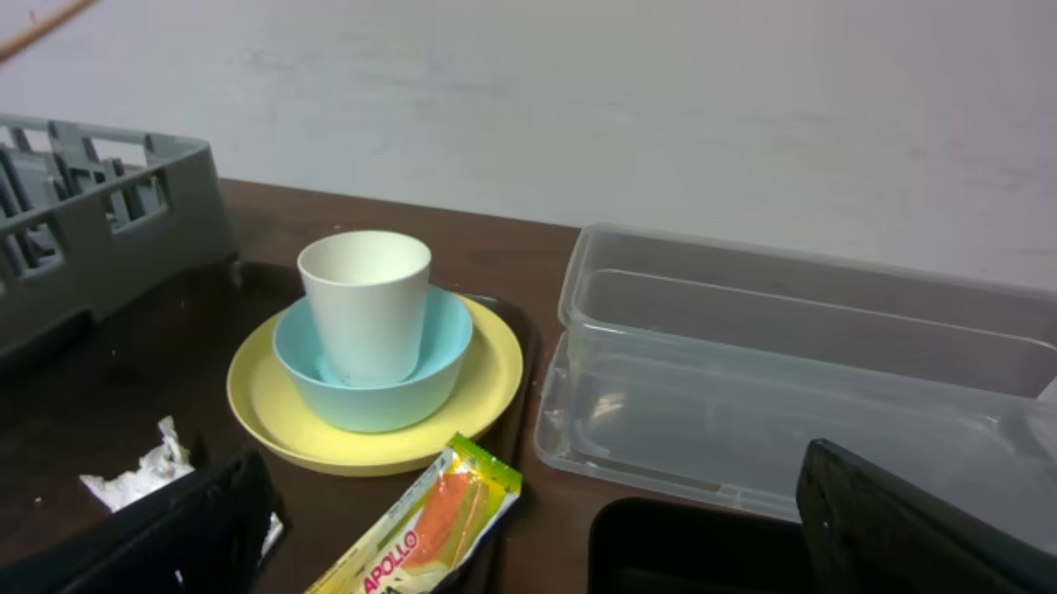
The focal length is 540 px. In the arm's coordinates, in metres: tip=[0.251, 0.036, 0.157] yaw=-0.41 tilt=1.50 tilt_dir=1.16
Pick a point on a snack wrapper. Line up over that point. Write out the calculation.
Snack wrapper: at (417, 545)
Where the gripper would land: below the picture
Gap right in the picture ≈ -0.042 m
Gap up in the picture ≈ 0.092 m
Picture right, in the arm's axes = (cos(yaw), sin(yaw)) = (cos(-0.41), sin(-0.41)) = (0.917, -0.399)
Picture up, in the arm's axes = (-sin(yaw), cos(yaw)) = (0.399, 0.917)
Move = gap right * picture right + gap up * picture up = -0.042 * (0.917, -0.399) + 0.092 * (0.399, 0.917) = (-0.002, 0.101) m
Goal = tip + move = (0.251, 0.036) + (-0.002, 0.101) = (0.249, 0.137) m
Distance to move = sqrt((-0.002)^2 + 0.101^2) = 0.101 m
Lined up before the move (within 0.02 m)? 0.101 >= 0.02, so no
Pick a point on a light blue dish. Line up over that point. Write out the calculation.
Light blue dish: at (357, 410)
Where the gripper would land: below the picture
Gap right in the picture ≈ -0.089 m
Gap up in the picture ≈ 0.164 m
Picture right, in the arm's axes = (cos(yaw), sin(yaw)) = (cos(-0.41), sin(-0.41)) = (0.917, -0.399)
Picture up, in the arm's axes = (-sin(yaw), cos(yaw)) = (0.399, 0.917)
Move = gap right * picture right + gap up * picture up = -0.089 * (0.917, -0.399) + 0.164 * (0.399, 0.917) = (-0.016, 0.186) m
Goal = tip + move = (0.251, 0.036) + (-0.016, 0.186) = (0.235, 0.222) m
Distance to move = sqrt((-0.016)^2 + 0.186^2) = 0.187 m
Lined up before the move (within 0.02 m)? 0.187 >= 0.02, so no
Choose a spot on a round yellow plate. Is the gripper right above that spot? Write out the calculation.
Round yellow plate: at (332, 451)
Where the gripper would land: below the picture
Gap right in the picture ≈ -0.101 m
Gap up in the picture ≈ 0.153 m
Picture right, in the arm's axes = (cos(yaw), sin(yaw)) = (cos(-0.41), sin(-0.41)) = (0.917, -0.399)
Picture up, in the arm's axes = (-sin(yaw), cos(yaw)) = (0.399, 0.917)
Move = gap right * picture right + gap up * picture up = -0.101 * (0.917, -0.399) + 0.153 * (0.399, 0.917) = (-0.032, 0.181) m
Goal = tip + move = (0.251, 0.036) + (-0.032, 0.181) = (0.219, 0.217) m
Distance to move = sqrt((-0.032)^2 + 0.181^2) = 0.184 m
Lined up (within 0.02 m)? 0.184 >= 0.02, so no
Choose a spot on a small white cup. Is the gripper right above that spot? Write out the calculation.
Small white cup: at (365, 266)
Where the gripper would land: below the picture
Gap right in the picture ≈ -0.100 m
Gap up in the picture ≈ 0.242 m
Picture right, in the arm's axes = (cos(yaw), sin(yaw)) = (cos(-0.41), sin(-0.41)) = (0.917, -0.399)
Picture up, in the arm's axes = (-sin(yaw), cos(yaw)) = (0.399, 0.917)
Move = gap right * picture right + gap up * picture up = -0.100 * (0.917, -0.399) + 0.242 * (0.399, 0.917) = (0.005, 0.262) m
Goal = tip + move = (0.251, 0.036) + (0.005, 0.262) = (0.256, 0.298) m
Distance to move = sqrt(0.005^2 + 0.262^2) = 0.262 m
Lined up (within 0.02 m)? 0.262 >= 0.02, so no
